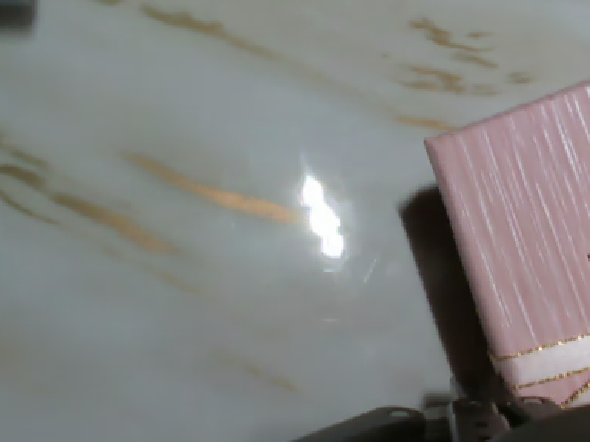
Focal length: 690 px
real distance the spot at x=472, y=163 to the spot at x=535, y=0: 4.7 in
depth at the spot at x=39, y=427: 10.2 in
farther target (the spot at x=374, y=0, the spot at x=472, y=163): the spot at x=374, y=0
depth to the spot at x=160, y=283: 10.5 in
